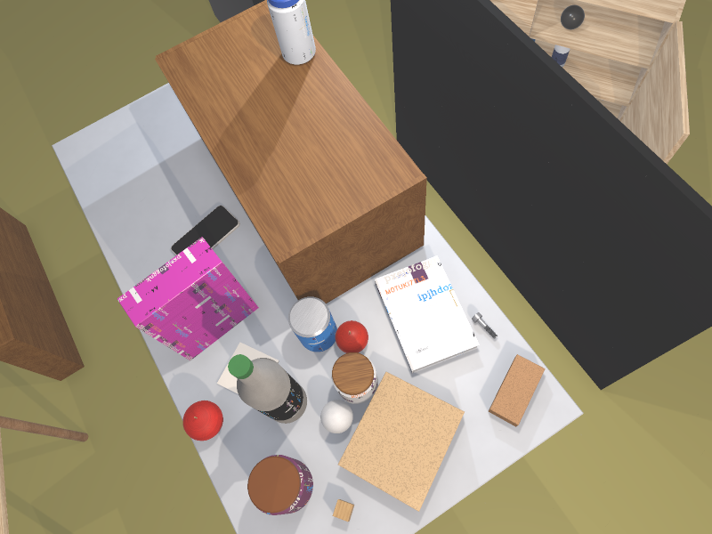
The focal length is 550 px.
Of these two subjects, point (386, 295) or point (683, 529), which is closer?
point (386, 295)

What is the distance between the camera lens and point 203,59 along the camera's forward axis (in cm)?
101.0

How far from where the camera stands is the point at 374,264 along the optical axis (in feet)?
3.415

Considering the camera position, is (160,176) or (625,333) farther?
(625,333)

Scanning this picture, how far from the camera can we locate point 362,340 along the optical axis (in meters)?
0.986

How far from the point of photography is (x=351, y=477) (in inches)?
37.08

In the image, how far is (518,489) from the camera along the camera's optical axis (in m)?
1.637

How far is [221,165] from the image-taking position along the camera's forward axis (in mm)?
914

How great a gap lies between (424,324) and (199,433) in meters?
0.440

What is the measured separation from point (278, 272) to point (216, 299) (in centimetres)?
18.6

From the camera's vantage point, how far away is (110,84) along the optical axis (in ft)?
7.939

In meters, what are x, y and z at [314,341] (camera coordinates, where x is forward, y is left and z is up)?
(0.961, 0.073, -0.130)

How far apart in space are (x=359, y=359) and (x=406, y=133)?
4.158 feet

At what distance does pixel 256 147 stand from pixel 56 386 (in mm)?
1447

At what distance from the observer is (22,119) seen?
238.8 centimetres

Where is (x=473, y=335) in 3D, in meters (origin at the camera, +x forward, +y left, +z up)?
(0.994, -0.212, -0.124)

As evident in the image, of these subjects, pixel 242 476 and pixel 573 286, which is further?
pixel 573 286
